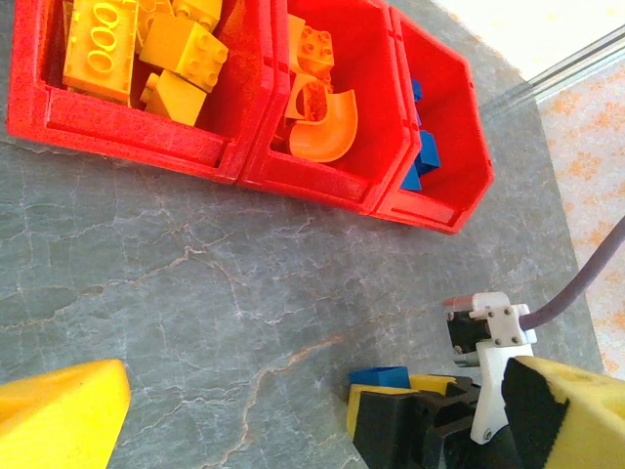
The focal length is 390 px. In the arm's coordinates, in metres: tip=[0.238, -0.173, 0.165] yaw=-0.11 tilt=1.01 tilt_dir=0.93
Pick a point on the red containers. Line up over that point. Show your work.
Red containers: pixel (128, 121)
Where the gripper would land: (138, 381)
Gap right in the picture ≈ -0.035 m
Gap up in the picture ≈ 0.127 m
Picture right, in the arm's axes = (cos(yaw), sin(yaw)) = (cos(-0.11), sin(-0.11)) = (0.994, -0.110)
Picture up, in the arm's axes = (-sin(yaw), cos(yaw)) = (0.110, 0.994)
Move = gap right * picture right + gap up * picture up = -0.035 * (0.994, -0.110) + 0.127 * (0.110, 0.994) = (-0.021, 0.130) m
Goal = tip + move = (0.238, -0.173) + (-0.021, 0.130) = (0.217, -0.043) m
Distance to move = sqrt((-0.021)^2 + 0.130^2) = 0.132 m
Already lined up (within 0.02 m)? 0.132 >= 0.02, so no
